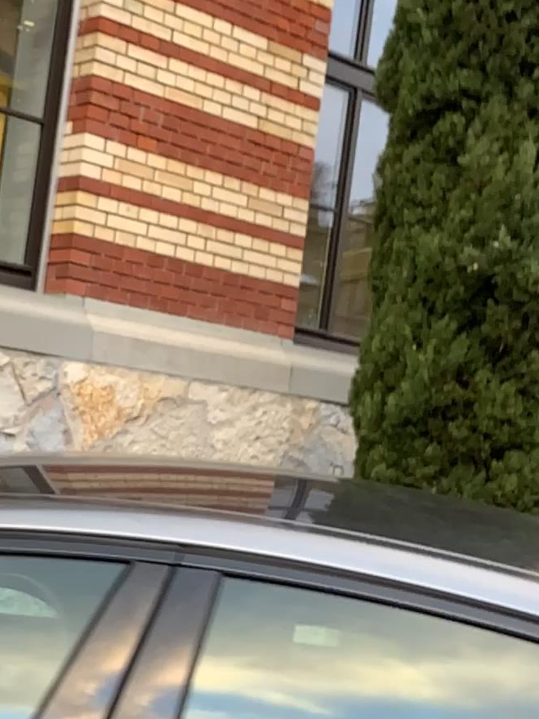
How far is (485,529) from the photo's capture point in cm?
169

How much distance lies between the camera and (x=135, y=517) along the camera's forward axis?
1.56 m

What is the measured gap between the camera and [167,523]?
1540 mm

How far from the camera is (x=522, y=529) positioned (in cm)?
171

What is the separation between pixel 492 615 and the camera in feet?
4.93
